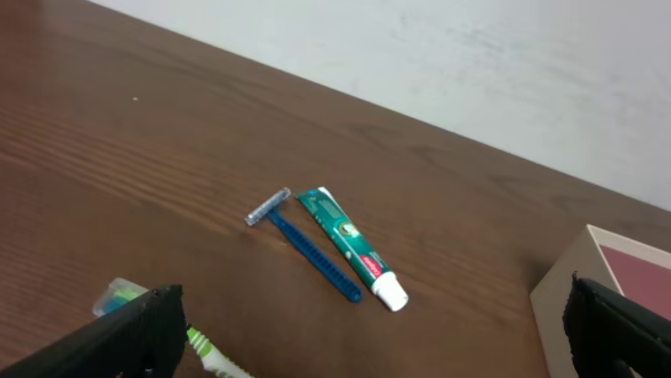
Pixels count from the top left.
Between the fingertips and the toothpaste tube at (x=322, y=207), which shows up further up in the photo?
the toothpaste tube at (x=322, y=207)
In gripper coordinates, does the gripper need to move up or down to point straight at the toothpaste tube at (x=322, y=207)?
down
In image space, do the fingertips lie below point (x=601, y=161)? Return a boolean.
true
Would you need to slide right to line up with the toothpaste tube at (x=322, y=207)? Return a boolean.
false
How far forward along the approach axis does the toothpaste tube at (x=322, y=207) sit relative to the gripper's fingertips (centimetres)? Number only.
23.5
